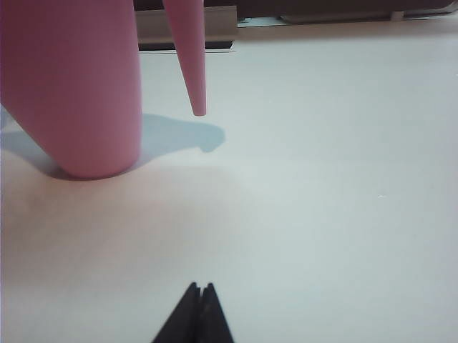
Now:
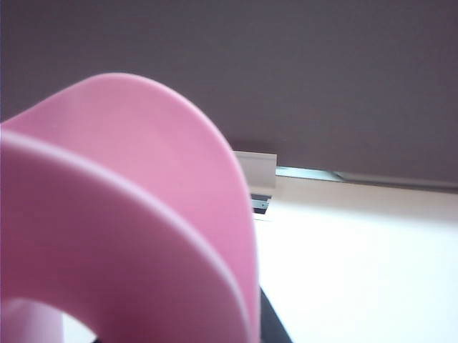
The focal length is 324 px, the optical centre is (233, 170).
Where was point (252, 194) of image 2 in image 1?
[220, 40]
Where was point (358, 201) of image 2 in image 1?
[297, 34]
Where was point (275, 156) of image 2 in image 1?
[235, 7]
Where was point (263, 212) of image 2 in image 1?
[229, 48]
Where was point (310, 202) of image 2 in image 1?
[262, 39]
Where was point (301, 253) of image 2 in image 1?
[252, 64]
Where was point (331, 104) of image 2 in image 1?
out of view
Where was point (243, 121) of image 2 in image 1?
out of view
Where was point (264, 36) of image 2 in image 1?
out of view
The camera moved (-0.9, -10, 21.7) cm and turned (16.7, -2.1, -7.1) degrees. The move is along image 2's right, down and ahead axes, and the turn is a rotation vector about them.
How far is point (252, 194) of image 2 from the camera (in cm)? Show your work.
Same point in image 1: (220, 40)
Lens distortion: small
Corrected for the turn = (220, 40) rotated by (-16.7, 2.1, 7.1) degrees = (242, 141)
Parallax in y = 141 - 194 = -53 px
Pixels from centre = 141 - 170 = -29 px
Depth = (focal length * move down - pixels from centre * move ahead) / parallax = (324 * (-10) - (-29) * 21.7) / (-53) = (-3240 - (-629.3)) / (-53) = -2610.7 / (-53) = 49.3 cm
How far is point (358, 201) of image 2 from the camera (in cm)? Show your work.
Same point in image 1: (297, 34)
Lens distortion: small
Corrected for the turn = (297, 34) rotated by (-16.7, 2.1, 7.1) degrees = (314, 144)
Parallax in y = 144 - 201 = -57 px
Pixels from centre = 144 - 170 = -26 px
Depth = (focal length * move down - pixels from centre * move ahead) / parallax = (324 * (-10) - (-26) * 21.7) / (-57) = (-3240 - (-564.2)) / (-57) = -2675.8 / (-57) = 46.9 cm
